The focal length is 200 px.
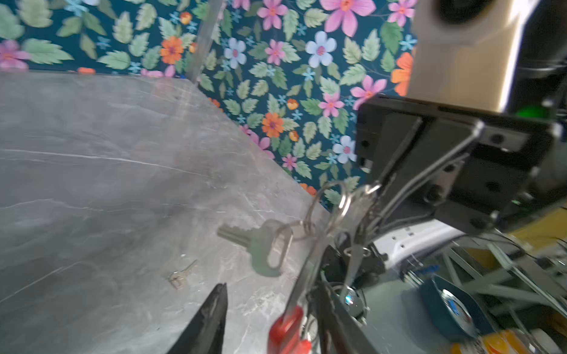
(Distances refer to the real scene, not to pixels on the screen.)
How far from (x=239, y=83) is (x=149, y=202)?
1.770ft

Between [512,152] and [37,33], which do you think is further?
[37,33]

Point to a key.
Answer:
[262,246]

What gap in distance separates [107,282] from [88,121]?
1.042 ft

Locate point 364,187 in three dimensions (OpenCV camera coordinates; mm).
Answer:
(43, 6, 111)

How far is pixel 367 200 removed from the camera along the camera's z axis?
0.353ft

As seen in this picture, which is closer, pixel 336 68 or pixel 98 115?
pixel 98 115

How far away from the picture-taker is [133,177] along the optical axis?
0.37 meters

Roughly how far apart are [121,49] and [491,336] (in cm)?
119.3

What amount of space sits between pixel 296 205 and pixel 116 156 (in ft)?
1.47

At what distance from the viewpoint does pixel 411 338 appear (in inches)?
20.62

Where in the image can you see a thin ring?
[343, 204]

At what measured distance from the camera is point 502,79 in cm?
11.6

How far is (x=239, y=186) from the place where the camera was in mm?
524

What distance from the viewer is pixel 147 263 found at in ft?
0.97

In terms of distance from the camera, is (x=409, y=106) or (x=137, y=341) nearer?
(x=409, y=106)

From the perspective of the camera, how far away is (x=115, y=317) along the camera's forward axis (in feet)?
0.79

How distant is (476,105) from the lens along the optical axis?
12.7 cm

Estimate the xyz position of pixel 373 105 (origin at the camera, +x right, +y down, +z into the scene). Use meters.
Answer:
(0.064, -0.048, 0.149)
